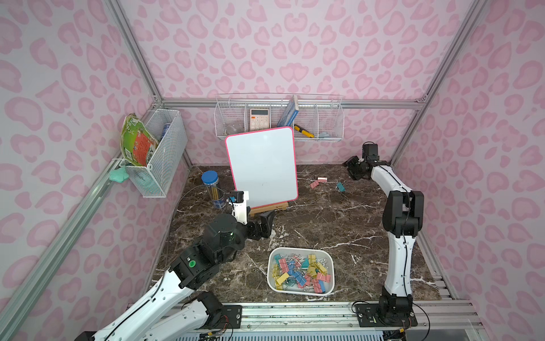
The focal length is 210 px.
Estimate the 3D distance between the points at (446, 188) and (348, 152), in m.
0.49
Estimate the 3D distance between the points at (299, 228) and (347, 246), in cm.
22.2
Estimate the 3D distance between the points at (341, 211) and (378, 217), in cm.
17.5
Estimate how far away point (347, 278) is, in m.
0.83
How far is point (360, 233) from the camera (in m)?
0.96
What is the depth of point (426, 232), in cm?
101.2
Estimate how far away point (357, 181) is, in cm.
115.1
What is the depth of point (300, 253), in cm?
85.0
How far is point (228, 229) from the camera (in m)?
0.47
